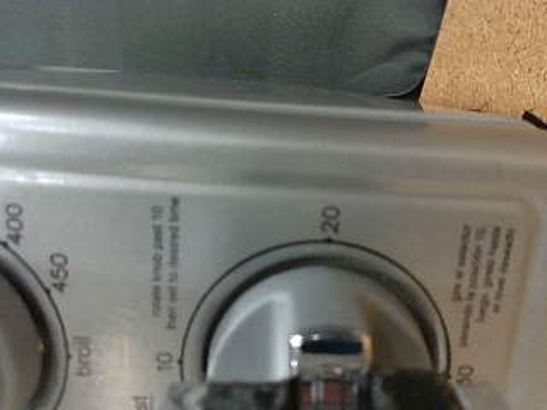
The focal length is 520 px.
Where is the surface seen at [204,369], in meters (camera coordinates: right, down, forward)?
(-0.013, 0.027, 0.084)

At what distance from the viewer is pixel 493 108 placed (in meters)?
0.252

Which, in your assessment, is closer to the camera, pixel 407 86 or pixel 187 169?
pixel 187 169

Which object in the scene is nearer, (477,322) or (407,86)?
(477,322)

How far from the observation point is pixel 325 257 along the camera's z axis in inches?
3.15

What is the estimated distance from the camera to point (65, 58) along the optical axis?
34.4 cm

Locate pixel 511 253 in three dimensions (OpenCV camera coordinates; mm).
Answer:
(35, 8, 81)

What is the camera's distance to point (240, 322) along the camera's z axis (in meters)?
0.078

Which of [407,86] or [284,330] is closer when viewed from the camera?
[284,330]

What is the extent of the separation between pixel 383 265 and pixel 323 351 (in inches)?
0.71

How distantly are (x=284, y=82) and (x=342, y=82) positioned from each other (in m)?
0.039

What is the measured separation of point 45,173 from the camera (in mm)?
76

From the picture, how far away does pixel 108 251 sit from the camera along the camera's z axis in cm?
7.9

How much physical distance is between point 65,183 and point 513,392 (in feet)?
0.258

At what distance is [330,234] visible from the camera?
0.259 ft

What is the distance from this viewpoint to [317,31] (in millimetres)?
335

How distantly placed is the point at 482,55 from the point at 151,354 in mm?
237

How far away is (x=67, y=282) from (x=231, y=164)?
3.1cm

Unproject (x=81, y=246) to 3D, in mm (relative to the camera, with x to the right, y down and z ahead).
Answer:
(-30, 6, 79)

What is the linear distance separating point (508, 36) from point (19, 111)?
22.5 centimetres

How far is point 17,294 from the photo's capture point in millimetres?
80
